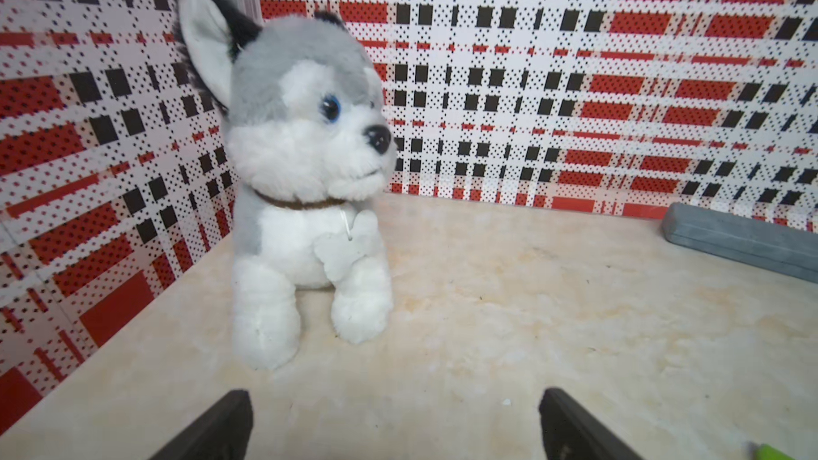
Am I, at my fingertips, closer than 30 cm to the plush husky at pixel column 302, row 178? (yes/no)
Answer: yes
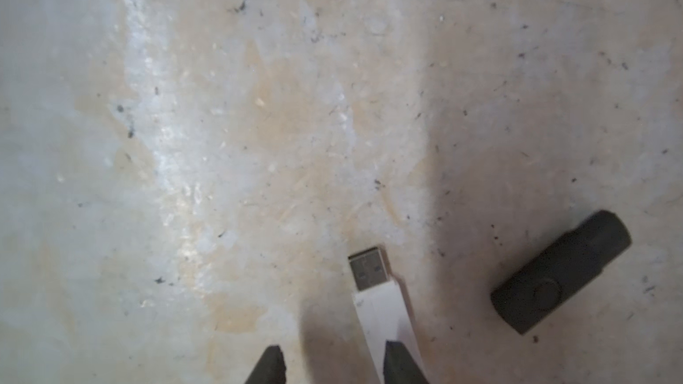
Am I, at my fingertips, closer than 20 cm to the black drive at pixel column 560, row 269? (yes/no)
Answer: yes
